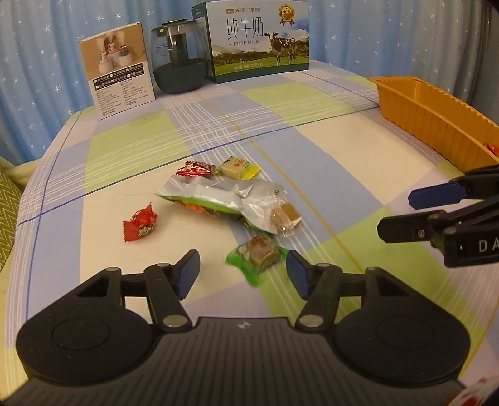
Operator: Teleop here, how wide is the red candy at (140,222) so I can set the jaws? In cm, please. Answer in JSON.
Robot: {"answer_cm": 2.1}
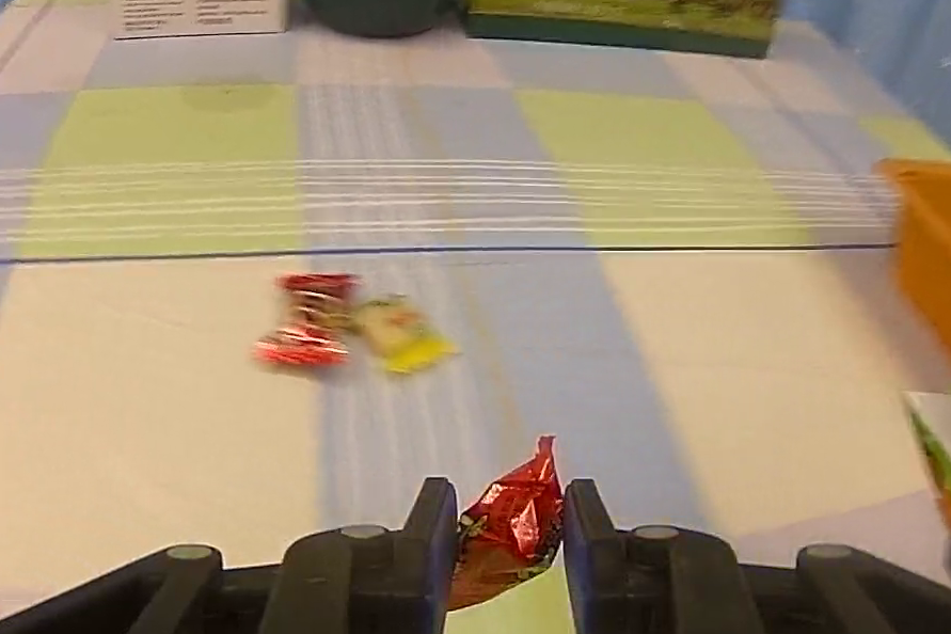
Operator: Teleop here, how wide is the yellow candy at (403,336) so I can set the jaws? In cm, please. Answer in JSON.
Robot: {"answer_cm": 2.7}
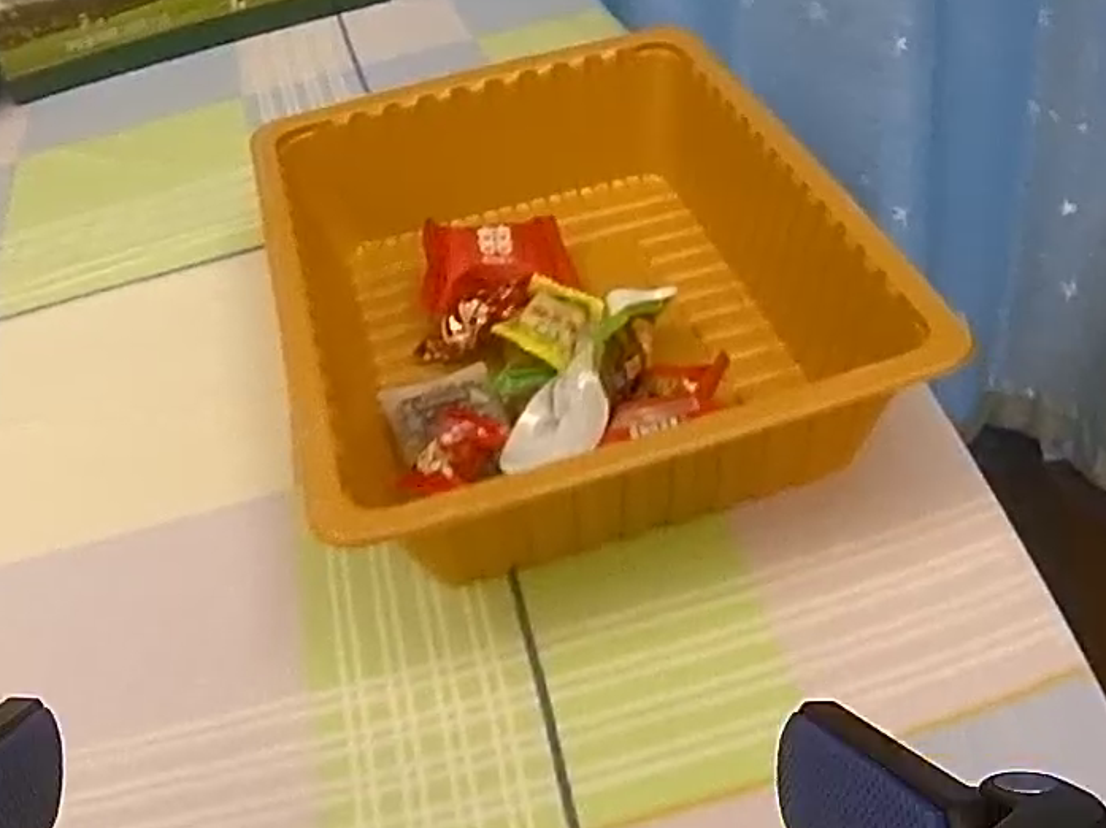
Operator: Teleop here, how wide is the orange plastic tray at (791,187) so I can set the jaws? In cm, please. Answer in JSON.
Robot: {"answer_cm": 21.3}
